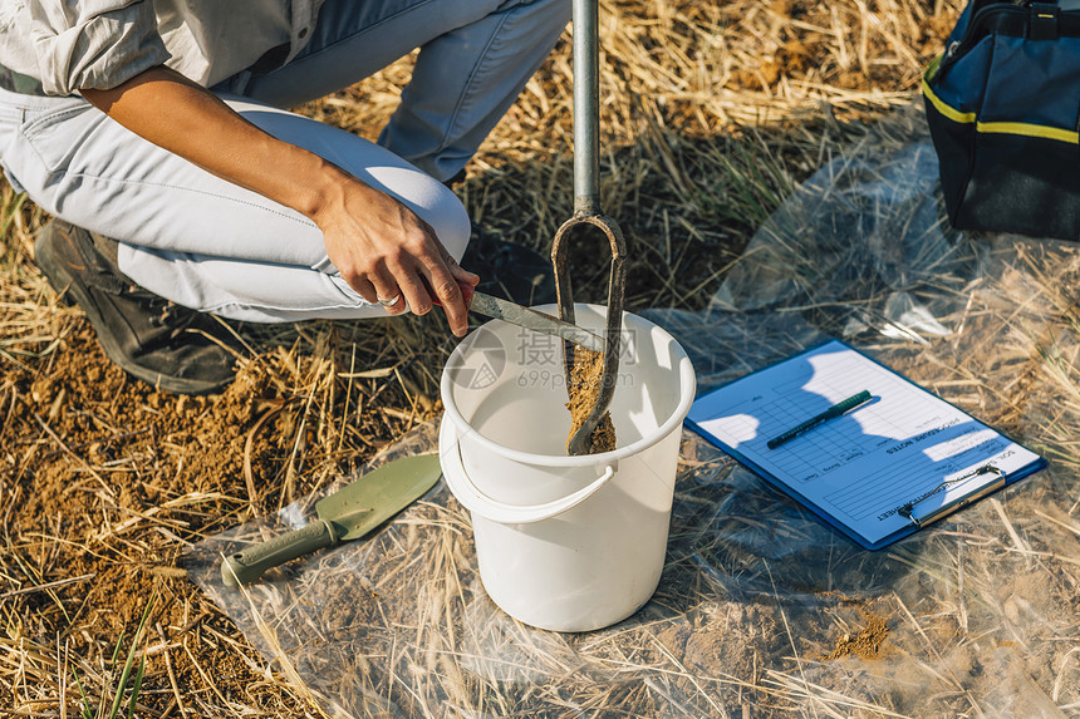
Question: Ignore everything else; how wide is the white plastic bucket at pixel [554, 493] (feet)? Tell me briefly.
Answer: Around 0.7 feet across.

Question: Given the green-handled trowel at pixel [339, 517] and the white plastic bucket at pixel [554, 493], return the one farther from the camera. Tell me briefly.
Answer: the green-handled trowel

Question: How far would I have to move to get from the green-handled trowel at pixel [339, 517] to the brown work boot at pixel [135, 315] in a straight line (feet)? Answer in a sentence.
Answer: They're about 1.1 feet apart.

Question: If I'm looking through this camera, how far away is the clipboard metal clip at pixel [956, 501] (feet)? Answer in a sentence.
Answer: The clipboard metal clip at pixel [956, 501] sits about 4.4 feet away.

